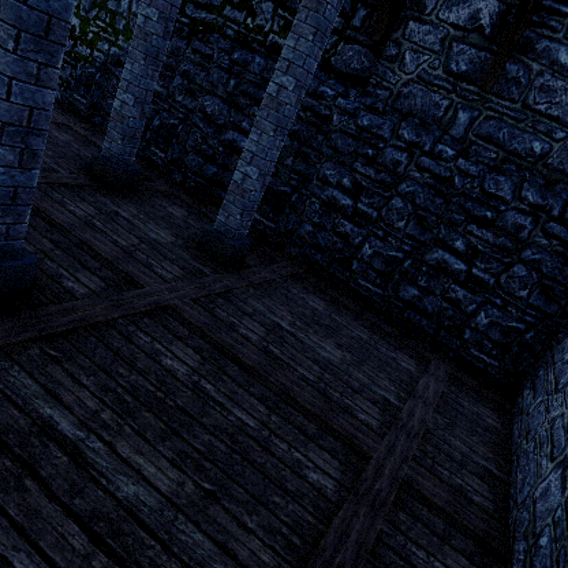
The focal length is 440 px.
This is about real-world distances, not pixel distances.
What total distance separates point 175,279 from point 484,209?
470 centimetres

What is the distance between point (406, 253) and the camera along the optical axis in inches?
285

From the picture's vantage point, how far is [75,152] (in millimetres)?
8336

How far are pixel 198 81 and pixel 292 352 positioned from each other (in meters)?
6.48

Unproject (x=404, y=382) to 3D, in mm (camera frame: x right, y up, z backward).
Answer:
(1603, -1307, -5554)

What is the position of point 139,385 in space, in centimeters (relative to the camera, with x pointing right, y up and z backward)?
(-114, -83, -363)

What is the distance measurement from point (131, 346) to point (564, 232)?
6.00 metres

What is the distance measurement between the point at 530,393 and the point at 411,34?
5962 millimetres

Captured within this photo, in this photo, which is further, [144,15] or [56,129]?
[56,129]

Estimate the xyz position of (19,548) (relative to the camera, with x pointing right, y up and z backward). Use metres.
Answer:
(-1.30, -1.33, -2.27)

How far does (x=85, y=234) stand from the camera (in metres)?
5.55

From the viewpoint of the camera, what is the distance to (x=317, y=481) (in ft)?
11.2

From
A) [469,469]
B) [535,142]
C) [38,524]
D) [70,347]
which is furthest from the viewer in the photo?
[535,142]

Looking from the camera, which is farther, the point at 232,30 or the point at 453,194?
the point at 232,30

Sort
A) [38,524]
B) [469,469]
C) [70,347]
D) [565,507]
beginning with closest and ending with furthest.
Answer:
[38,524]
[565,507]
[70,347]
[469,469]

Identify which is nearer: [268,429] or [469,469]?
[268,429]

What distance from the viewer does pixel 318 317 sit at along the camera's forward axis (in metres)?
6.29

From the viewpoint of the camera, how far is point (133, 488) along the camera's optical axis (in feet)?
9.16

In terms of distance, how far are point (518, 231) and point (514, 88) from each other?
7.22 ft

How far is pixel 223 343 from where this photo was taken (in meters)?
4.61

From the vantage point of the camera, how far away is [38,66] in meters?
3.23

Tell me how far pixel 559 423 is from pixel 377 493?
2184mm

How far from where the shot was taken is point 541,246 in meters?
6.24
